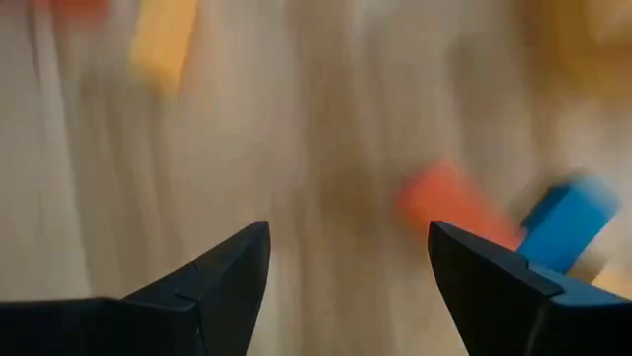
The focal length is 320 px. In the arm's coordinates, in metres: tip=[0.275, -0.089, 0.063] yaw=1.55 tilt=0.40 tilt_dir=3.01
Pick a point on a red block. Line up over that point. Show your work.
Red block: pixel (449, 202)
Where the gripper would land: (334, 215)
Gap right in the image ≈ 0.067 m
Gap up in the image ≈ 0.007 m
Image right, in the arm's axes = (cos(yaw), sin(yaw)) = (cos(1.55), sin(1.55)) = (0.021, 1.000)
Image up, in the arm's axes = (-sin(yaw), cos(yaw)) = (-1.000, 0.021)
Move = gap right × image right + gap up × image up = 0.067 × (0.021, 1.000) + 0.007 × (-1.000, 0.021) = (-0.006, 0.067) m
New position = tip + move = (0.275, -0.089) + (-0.006, 0.067) = (0.269, -0.022) m
Length of the move = √((-0.006)² + 0.067²) = 0.067 m
Lined up to begin with (within 0.02 m)? 0.067 ≥ 0.02, so no
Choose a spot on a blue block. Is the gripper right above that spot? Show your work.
Blue block: pixel (563, 227)
Where the gripper would land: (334, 215)
Gap right in the image ≈ 0.127 m
Gap up in the image ≈ -0.007 m
Image right, in the arm's axes = (cos(yaw), sin(yaw)) = (cos(1.55), sin(1.55)) = (0.021, 1.000)
Image up, in the arm's axes = (-sin(yaw), cos(yaw)) = (-1.000, 0.021)
Move = gap right × image right + gap up × image up = 0.127 × (0.021, 1.000) + (-0.007) × (-1.000, 0.021) = (0.010, 0.127) m
New position = tip + move = (0.275, -0.089) + (0.010, 0.127) = (0.285, 0.038) m
Length of the move = √(0.010² + 0.127²) = 0.127 m
Lined up (within 0.02 m)? 0.127 ≥ 0.02, so no
